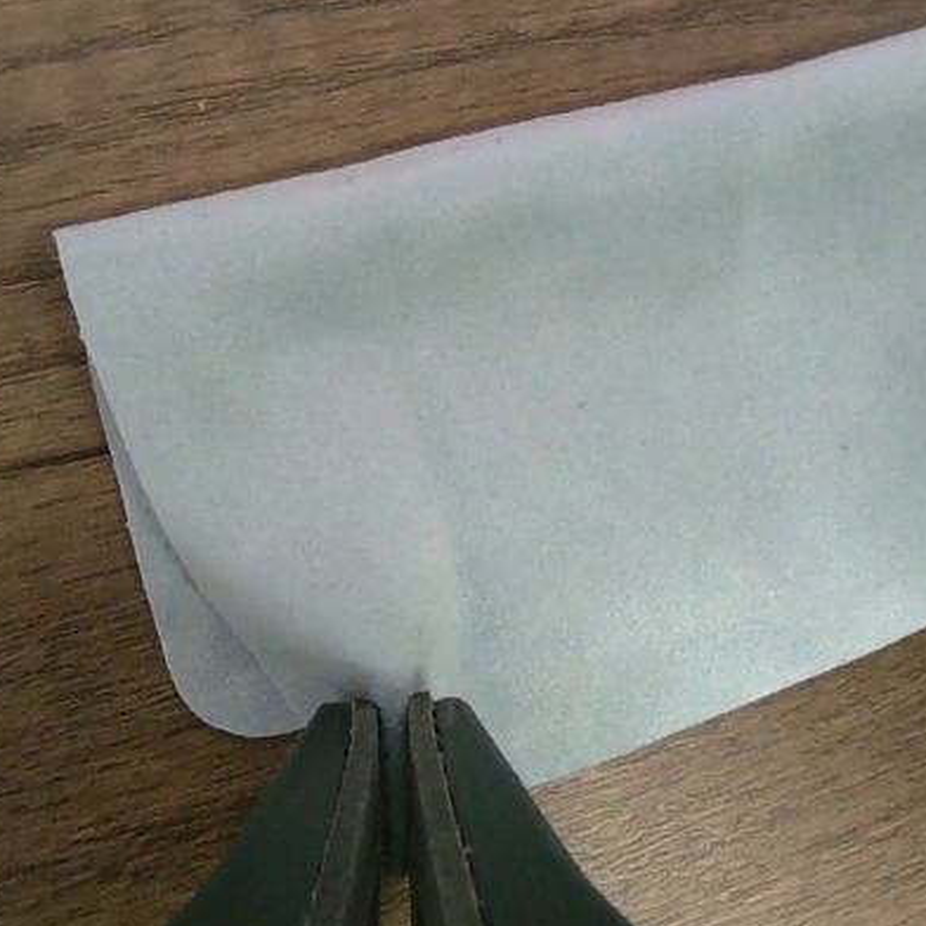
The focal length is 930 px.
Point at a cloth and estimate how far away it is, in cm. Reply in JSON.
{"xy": [641, 412], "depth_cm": 10.7}
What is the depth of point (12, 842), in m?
0.09
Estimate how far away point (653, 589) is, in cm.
10.5
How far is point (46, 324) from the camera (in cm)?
9.8
